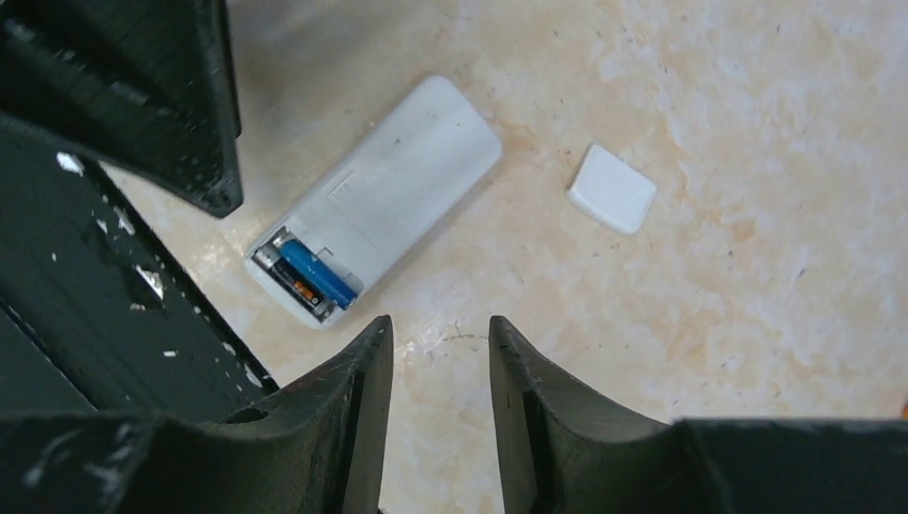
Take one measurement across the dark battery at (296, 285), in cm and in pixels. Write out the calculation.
True size ≈ 4.4 cm
Edge pixels: (259, 249), (327, 315)
Apparent size = √((327 - 259)² + (315 - 249)²) = 95 px
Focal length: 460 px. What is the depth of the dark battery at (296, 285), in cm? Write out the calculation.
Distance from the camera = focal length × true size / apparent size = 460 × 4.4 / 95 = 21.3 cm
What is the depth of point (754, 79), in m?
0.283
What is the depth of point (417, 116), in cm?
22.0
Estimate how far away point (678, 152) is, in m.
0.275
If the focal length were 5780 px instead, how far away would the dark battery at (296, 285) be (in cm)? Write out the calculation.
Distance from the camera = focal length × true size / apparent size = 5780 × 4.4 / 95 = 267.7 cm
